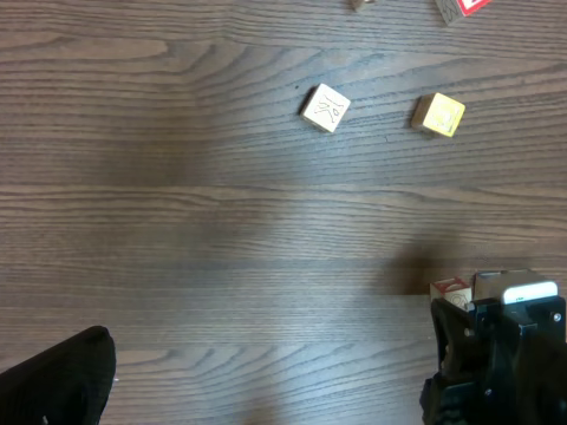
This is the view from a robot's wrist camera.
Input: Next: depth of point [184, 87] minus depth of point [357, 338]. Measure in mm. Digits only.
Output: -57
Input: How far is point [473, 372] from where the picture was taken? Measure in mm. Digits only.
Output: 264
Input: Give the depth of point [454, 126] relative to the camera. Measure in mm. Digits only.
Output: 321
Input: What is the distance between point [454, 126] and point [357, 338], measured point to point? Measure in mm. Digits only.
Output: 227
